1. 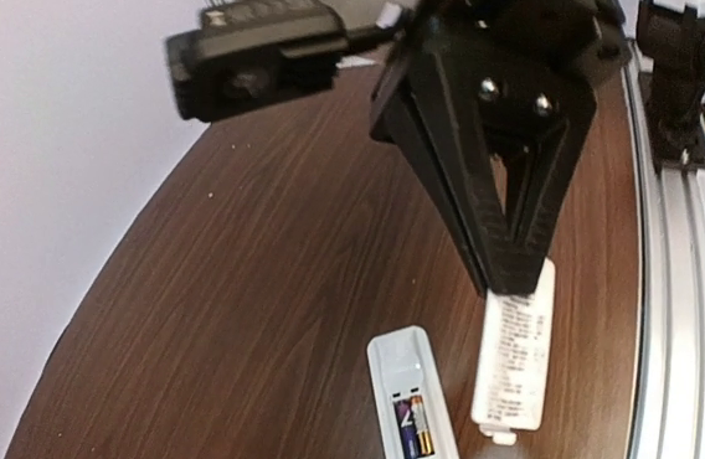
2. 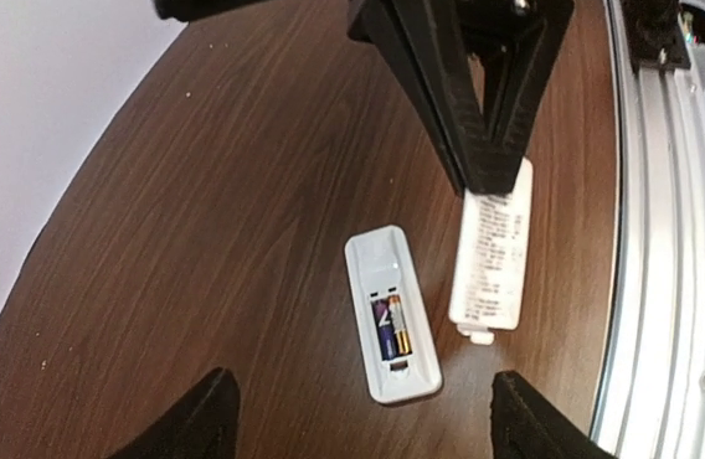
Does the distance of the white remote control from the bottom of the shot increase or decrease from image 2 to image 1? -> Decrease.
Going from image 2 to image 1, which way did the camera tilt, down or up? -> Up.
